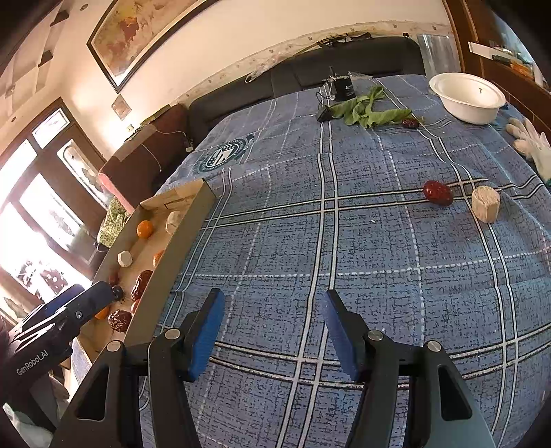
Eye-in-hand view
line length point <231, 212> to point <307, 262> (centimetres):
13.7
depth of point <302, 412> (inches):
4.0
